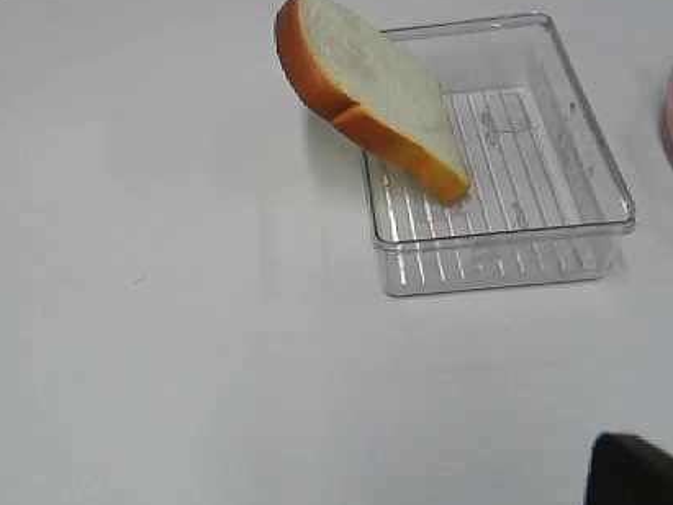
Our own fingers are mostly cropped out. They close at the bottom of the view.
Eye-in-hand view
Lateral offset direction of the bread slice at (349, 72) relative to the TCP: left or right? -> Right
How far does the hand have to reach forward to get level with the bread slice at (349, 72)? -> 0.352 metres
